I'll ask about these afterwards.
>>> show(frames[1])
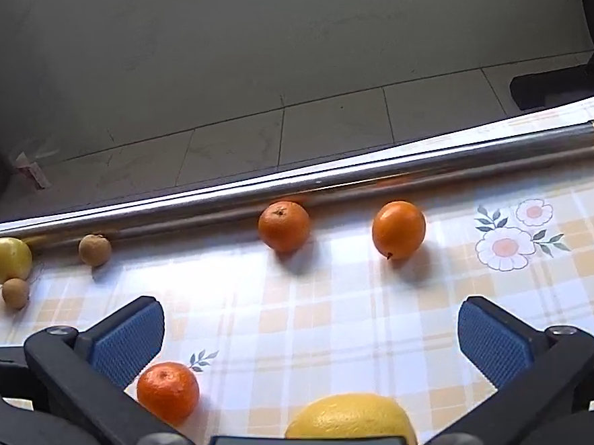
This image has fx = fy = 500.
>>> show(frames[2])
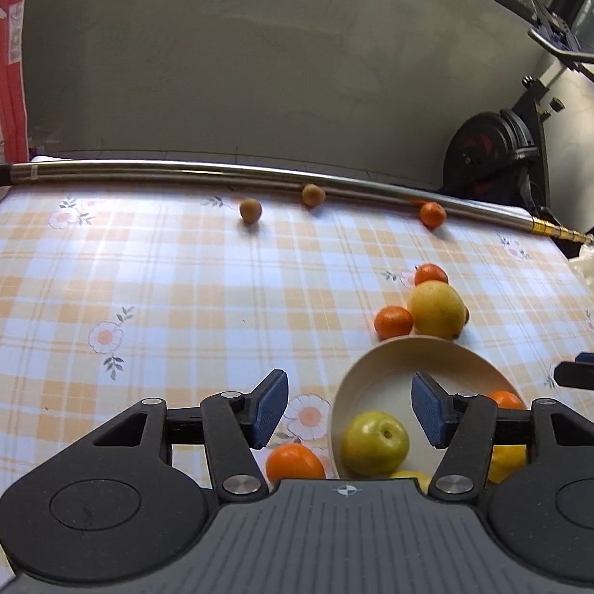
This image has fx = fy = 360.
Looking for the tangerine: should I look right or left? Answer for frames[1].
right

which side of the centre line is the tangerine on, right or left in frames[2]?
right

